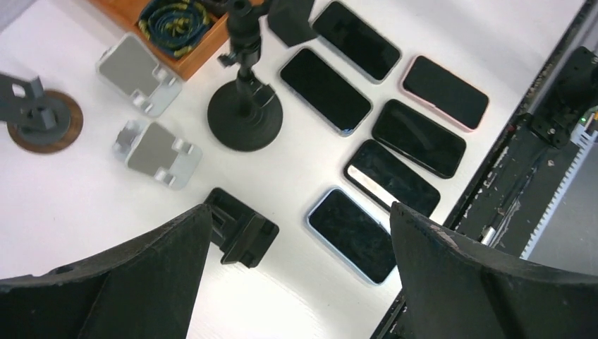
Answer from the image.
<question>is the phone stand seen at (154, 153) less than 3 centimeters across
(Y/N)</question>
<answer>N.</answer>
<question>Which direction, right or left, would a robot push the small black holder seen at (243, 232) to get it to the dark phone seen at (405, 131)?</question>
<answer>Right.</answer>
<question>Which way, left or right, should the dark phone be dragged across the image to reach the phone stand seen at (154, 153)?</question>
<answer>Left.</answer>
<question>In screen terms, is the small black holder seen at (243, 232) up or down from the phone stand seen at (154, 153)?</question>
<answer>Down.</answer>
